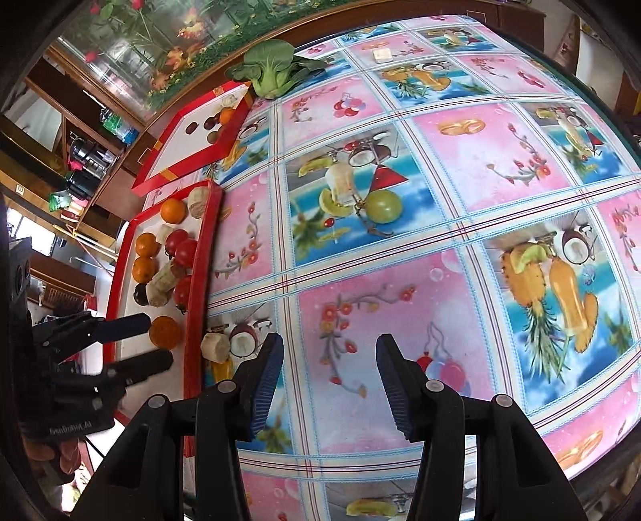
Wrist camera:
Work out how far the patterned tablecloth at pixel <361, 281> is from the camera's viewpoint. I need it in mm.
Roughly 177 millimeters
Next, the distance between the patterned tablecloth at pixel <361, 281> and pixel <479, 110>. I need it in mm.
Roughly 230 millimeters
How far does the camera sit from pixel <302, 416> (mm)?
Roughly 159 millimeters
